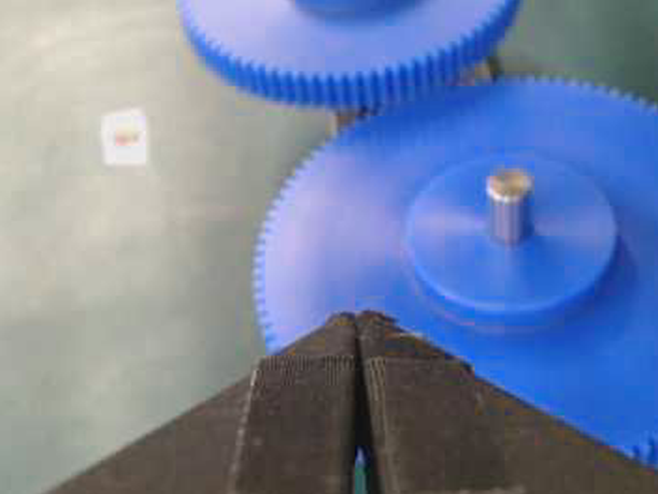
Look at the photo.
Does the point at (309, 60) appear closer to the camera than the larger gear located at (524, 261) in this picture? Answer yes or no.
No.
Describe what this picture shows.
A dark two-fingered gripper points toward two blue gears, one with a metal shaft through its center, with a small white square lying on the greenish-grey surface to the left.
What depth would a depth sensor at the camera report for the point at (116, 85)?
51.6 cm.
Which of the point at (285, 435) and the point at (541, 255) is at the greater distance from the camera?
The point at (541, 255).
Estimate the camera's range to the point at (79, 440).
40.2 cm.
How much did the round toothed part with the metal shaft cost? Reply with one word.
Unknown
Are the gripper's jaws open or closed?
Closed, or nearly so
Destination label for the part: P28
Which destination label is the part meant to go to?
P28
